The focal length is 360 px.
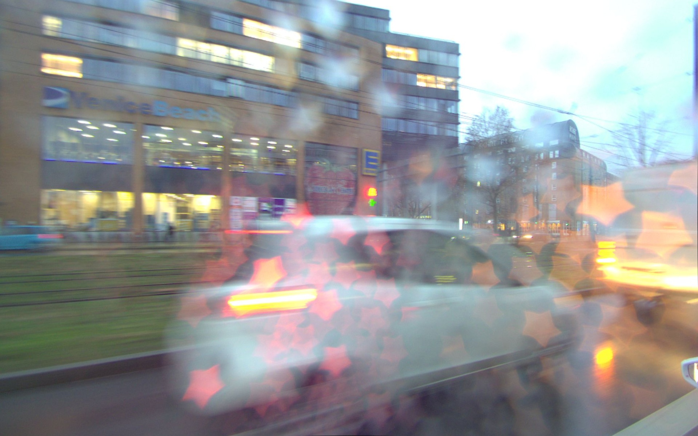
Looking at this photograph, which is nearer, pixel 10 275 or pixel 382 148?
pixel 10 275

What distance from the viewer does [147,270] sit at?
37.3ft

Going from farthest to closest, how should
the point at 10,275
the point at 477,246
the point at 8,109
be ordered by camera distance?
the point at 8,109
the point at 10,275
the point at 477,246

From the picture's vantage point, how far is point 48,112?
3054cm

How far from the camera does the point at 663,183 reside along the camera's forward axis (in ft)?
19.1

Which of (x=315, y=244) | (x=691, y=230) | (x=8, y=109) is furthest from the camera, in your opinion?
(x=8, y=109)

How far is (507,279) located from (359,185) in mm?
39846

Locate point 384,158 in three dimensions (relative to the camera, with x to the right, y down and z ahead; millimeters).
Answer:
(4452, -8054, 47948)

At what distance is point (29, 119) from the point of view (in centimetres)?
3004

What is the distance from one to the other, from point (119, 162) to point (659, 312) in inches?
1484

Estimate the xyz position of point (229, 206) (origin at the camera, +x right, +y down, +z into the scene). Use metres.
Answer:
(-12.26, -1.32, 35.85)

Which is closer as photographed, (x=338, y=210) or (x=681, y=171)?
(x=681, y=171)

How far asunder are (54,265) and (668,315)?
54.4ft

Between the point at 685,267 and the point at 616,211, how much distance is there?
4.16 ft

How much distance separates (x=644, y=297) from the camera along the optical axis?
5974 mm

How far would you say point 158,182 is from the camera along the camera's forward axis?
33.4 meters

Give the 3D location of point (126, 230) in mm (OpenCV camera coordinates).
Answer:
(-19208, 814, 30579)

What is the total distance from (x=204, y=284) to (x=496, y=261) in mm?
7879

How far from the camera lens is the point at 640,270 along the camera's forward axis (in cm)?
604

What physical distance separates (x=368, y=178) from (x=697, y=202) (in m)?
38.2

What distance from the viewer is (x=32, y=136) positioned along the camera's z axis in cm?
3007

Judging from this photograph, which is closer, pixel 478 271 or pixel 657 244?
pixel 478 271

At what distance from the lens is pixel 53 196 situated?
30.7m
